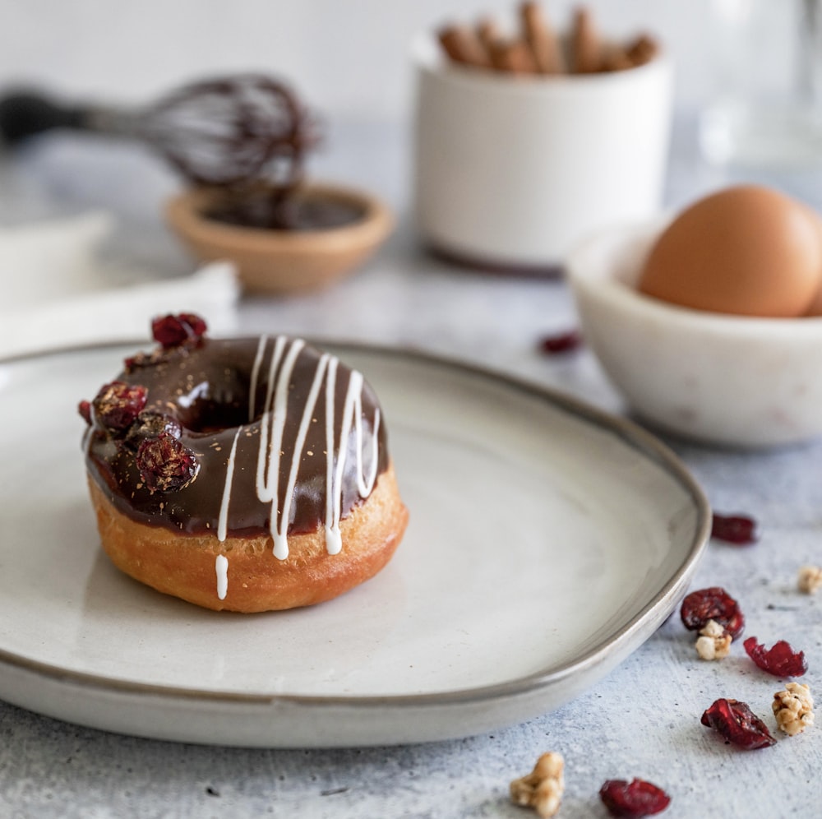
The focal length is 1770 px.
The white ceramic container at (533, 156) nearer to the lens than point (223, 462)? Nope.
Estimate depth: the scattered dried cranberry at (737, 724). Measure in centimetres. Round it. 40 cm.
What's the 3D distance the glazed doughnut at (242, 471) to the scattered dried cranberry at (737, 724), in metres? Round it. 0.13 m.
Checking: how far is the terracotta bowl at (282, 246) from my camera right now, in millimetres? 631 mm.
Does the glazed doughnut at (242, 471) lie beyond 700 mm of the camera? Nope.
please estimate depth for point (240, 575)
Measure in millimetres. 413 mm.
